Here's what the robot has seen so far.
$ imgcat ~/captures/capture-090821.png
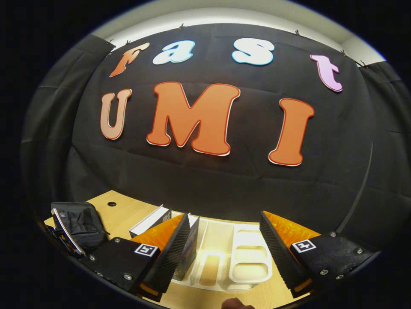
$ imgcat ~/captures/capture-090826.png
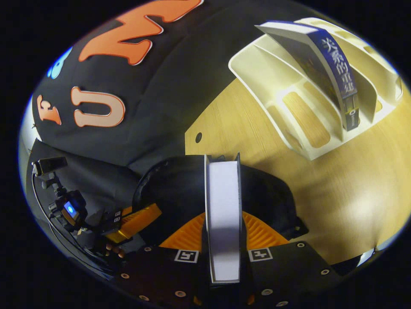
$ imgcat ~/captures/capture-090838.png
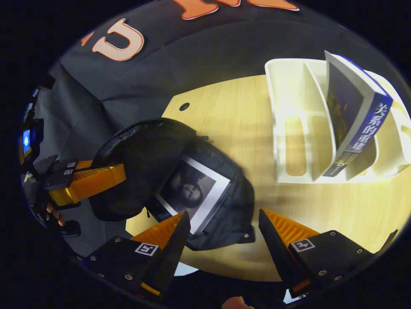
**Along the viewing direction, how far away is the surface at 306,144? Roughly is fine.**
Around 25 cm

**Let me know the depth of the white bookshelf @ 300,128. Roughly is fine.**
Around 28 cm

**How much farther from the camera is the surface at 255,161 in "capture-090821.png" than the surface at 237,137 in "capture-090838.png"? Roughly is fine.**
13 cm

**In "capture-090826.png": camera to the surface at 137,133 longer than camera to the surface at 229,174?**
Yes

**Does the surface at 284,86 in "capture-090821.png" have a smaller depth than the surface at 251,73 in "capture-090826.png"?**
No

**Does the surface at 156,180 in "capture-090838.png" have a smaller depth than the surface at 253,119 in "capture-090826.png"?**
Yes

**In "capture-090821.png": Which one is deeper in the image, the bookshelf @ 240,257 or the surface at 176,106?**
The surface at 176,106

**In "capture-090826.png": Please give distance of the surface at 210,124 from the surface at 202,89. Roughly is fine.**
Around 19 cm

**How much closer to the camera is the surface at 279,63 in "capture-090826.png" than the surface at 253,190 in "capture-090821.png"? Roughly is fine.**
32 cm

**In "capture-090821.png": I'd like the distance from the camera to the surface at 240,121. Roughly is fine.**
Around 47 cm

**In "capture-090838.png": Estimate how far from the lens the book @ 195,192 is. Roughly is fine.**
Around 30 cm

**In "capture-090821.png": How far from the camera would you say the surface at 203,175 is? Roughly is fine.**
Around 56 cm

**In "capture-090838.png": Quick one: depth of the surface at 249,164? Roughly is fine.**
Around 32 cm

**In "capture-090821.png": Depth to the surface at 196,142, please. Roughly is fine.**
Around 52 cm

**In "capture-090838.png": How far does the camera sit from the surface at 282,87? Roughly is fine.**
Around 25 cm

